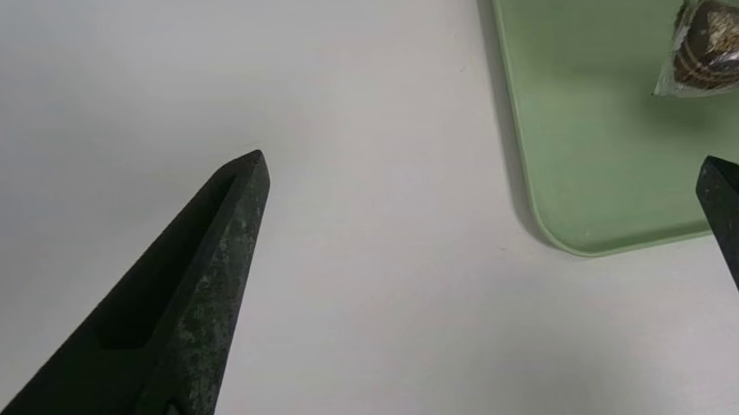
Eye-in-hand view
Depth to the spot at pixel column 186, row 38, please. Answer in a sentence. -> The distance from the camera to the spot at pixel column 186, row 38 is 32.9 cm.
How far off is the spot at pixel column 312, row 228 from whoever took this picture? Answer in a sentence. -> The image puts the spot at pixel column 312, row 228 at a depth of 32.4 cm.
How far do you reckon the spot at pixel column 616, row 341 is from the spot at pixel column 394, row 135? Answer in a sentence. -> Going straight from the spot at pixel column 616, row 341 to the spot at pixel column 394, row 135 covers 17.3 cm.
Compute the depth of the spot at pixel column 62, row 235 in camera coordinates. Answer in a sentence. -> The spot at pixel column 62, row 235 lies at roughly 32.5 cm from the camera.
